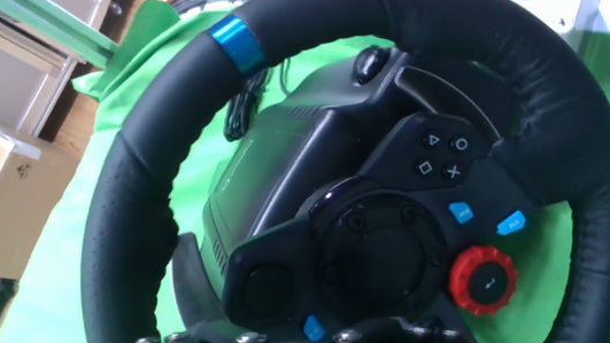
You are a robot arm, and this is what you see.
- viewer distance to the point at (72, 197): 0.608 metres
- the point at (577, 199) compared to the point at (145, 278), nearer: The point at (145, 278)
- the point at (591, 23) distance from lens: 0.392 metres
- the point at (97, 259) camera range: 0.206 metres
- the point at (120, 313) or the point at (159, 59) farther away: The point at (159, 59)
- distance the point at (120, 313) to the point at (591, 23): 0.382 metres
